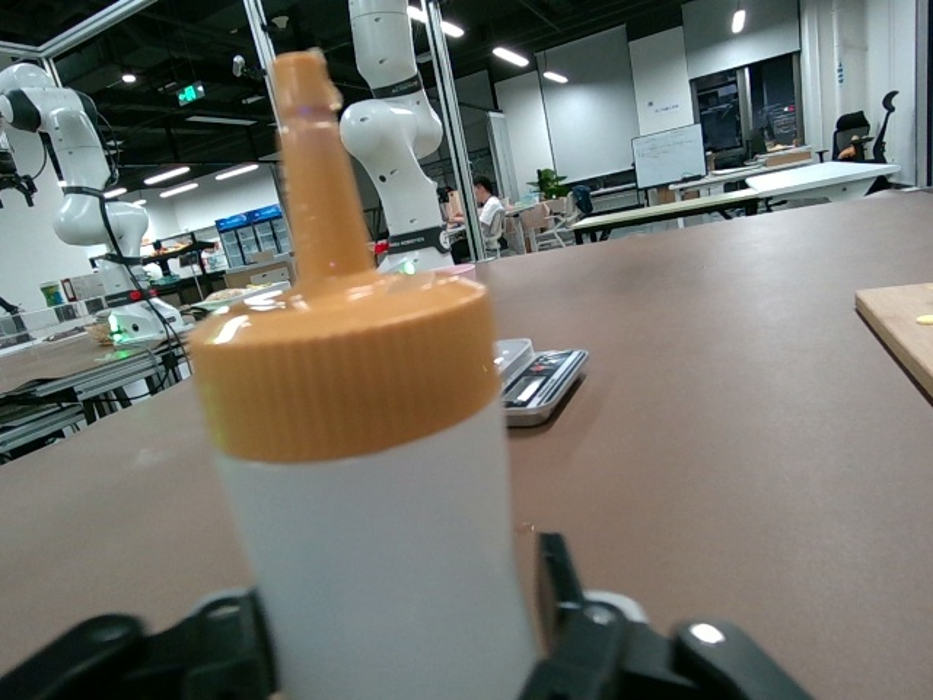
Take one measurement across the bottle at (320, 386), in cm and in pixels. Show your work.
Physical size ≈ 5.4 cm
Endpoints: (202, 402), (494, 364)
Size in pixels = sqrt((494 - 202)^2 + (402 - 364)^2) = 294 px
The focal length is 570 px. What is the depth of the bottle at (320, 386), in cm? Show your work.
Distance from the camera = focal length * physical size / size in pixels = 570 * 5.4 / 294 = 10.5 cm
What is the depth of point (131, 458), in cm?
56.5
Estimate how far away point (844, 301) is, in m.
0.591
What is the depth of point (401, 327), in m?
0.094
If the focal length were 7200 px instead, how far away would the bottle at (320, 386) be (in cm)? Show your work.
Distance from the camera = focal length * physical size / size in pixels = 7200 * 5.4 / 294 = 132.2 cm
